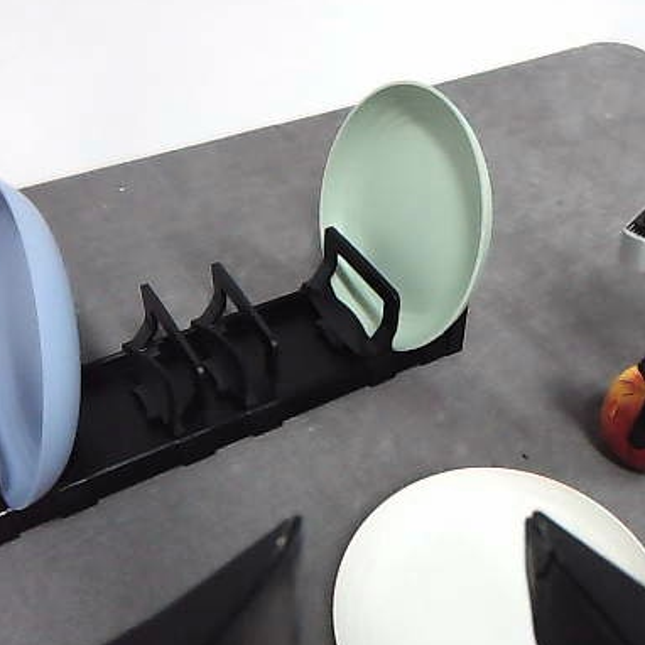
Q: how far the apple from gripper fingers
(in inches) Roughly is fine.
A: It's 17 inches.
